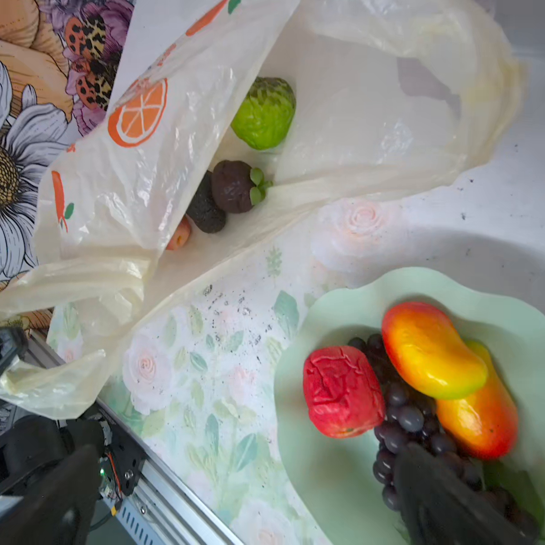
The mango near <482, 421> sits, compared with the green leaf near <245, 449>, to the right in the photo.
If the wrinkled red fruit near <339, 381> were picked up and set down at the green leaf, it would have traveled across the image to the left.
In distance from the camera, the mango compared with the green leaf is closer.
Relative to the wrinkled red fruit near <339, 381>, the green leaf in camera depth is farther.
